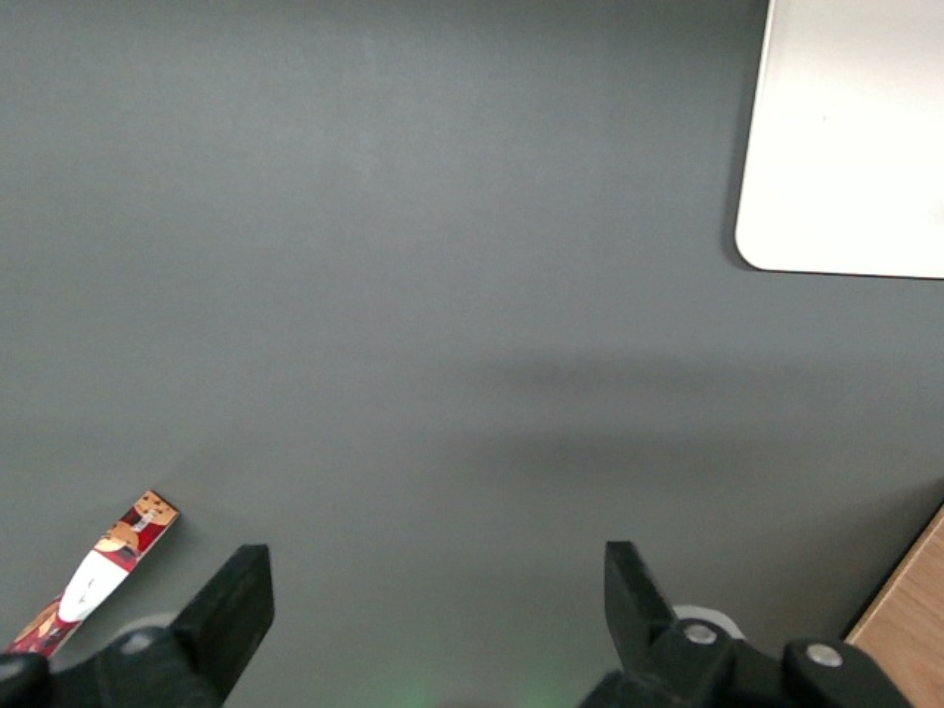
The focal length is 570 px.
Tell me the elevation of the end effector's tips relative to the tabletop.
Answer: Approximately 41 cm.
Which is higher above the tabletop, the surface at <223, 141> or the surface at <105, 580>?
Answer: The surface at <105, 580>.
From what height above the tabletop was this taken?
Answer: Approximately 55 cm.
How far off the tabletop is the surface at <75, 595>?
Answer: Approximately 9 cm.
